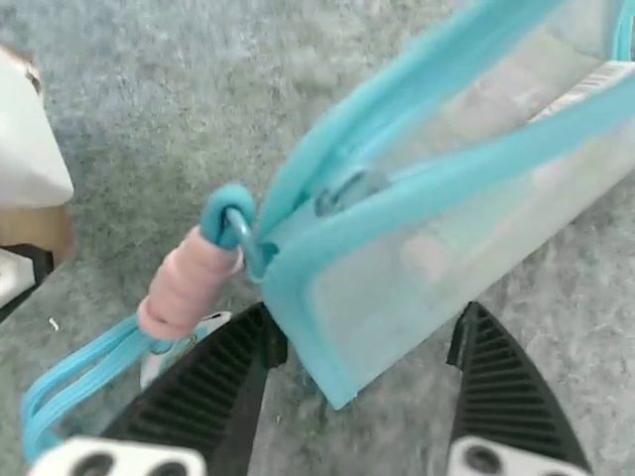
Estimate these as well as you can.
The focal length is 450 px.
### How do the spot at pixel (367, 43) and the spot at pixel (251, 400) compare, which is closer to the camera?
The spot at pixel (251, 400).

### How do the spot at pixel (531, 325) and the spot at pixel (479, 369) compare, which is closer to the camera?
The spot at pixel (479, 369).

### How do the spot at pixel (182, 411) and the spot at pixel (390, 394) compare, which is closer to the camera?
The spot at pixel (182, 411).

